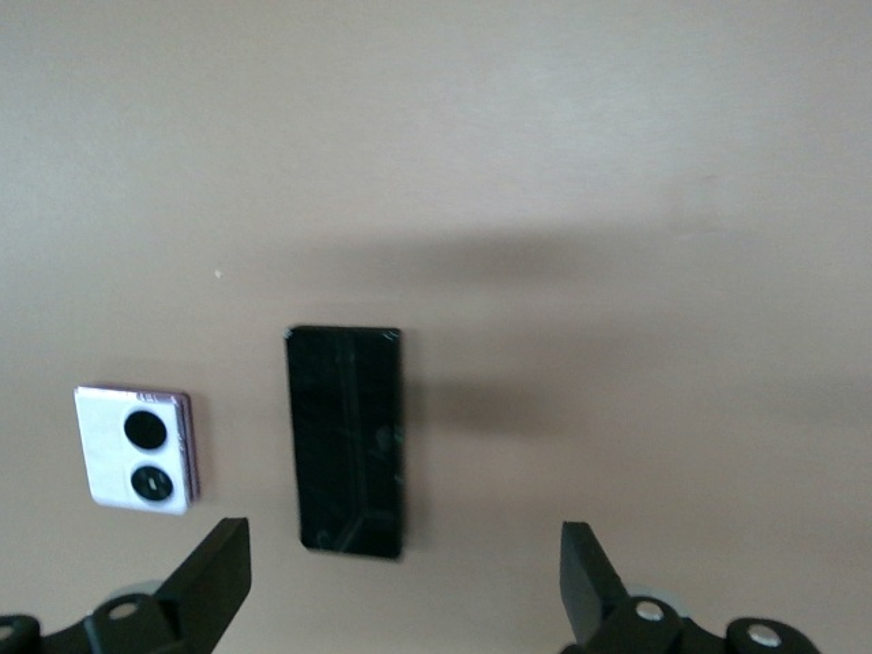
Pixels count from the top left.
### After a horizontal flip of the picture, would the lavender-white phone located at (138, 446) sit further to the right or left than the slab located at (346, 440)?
Right.

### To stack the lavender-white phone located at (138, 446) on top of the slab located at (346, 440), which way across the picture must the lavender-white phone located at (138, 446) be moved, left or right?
Right.

